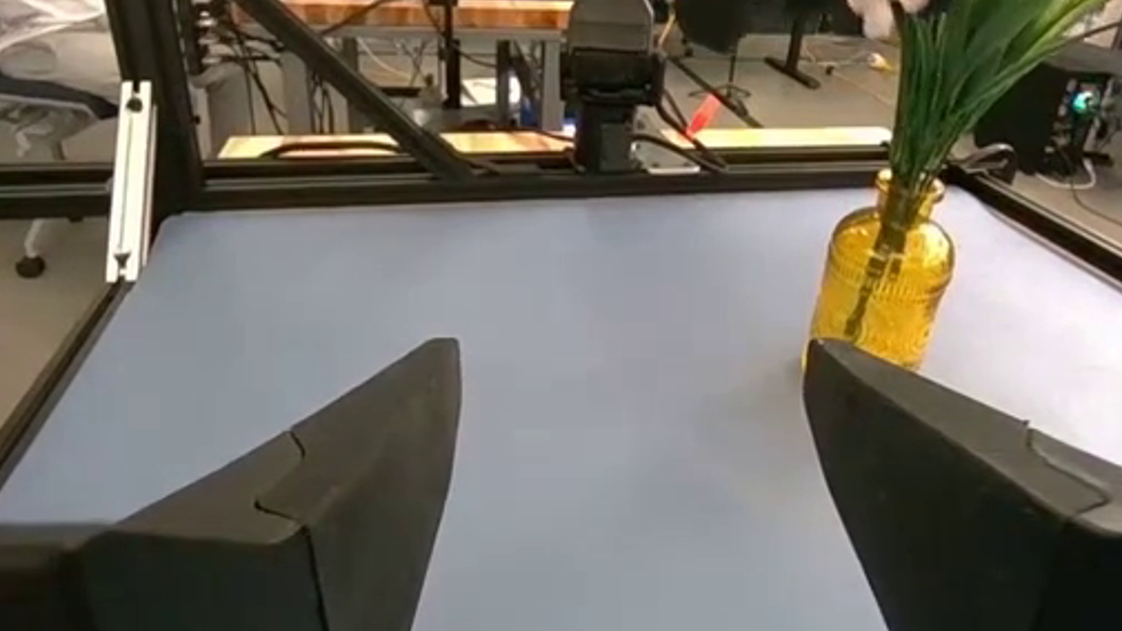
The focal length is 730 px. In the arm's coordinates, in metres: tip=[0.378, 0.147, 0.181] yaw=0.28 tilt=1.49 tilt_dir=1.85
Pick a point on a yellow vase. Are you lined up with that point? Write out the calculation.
Yellow vase: pixel (885, 272)
Where the gripper would land if it went straight down: below the picture
Gap right in the picture ≈ 0.151 m
Gap up in the picture ≈ 0.256 m
Picture right, in the arm's axes = (cos(yaw), sin(yaw)) = (cos(0.28), sin(0.28)) = (0.961, 0.276)
Picture up, in the arm's axes = (-sin(yaw), cos(yaw)) = (-0.276, 0.961)
Move = gap right * picture right + gap up * picture up = 0.151 * (0.961, 0.276) + 0.256 * (-0.276, 0.961) = (0.074, 0.288) m
Goal = tip + move = (0.378, 0.147) + (0.074, 0.288) = (0.452, 0.435) m
Length of the move = sqrt(0.074^2 + 0.288^2) = 0.297 m
Lined up (within 0.02 m)? 0.297 >= 0.02, so no
